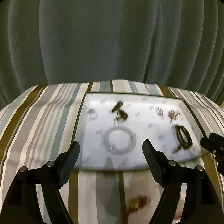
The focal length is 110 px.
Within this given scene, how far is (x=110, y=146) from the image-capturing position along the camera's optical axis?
21.1 cm

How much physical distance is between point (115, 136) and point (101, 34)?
0.524 meters

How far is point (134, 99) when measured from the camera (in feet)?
1.025

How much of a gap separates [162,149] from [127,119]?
0.378 feet

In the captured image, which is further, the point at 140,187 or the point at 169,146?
the point at 169,146

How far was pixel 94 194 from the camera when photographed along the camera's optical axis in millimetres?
138

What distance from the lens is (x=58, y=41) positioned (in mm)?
444

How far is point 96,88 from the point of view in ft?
1.294

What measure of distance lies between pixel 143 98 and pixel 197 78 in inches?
32.48

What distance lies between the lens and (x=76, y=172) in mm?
165

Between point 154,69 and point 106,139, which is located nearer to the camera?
point 106,139

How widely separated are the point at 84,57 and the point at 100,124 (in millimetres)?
468

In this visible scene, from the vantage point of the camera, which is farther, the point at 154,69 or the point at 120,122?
the point at 154,69

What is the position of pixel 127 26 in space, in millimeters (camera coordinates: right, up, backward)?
(84, 456, -424)

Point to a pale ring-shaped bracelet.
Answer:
(119,140)

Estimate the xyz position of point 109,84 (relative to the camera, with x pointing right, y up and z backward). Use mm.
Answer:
(-10, 109, -408)

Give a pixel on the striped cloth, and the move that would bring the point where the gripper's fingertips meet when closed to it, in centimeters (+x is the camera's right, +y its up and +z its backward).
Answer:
(32,124), offset (-22.2, 0.6, -10.5)

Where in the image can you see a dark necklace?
[119, 112]

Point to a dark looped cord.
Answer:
[183, 137]

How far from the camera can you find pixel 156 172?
0.071 metres

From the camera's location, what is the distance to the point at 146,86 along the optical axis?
1.412 feet

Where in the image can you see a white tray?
(144,160)
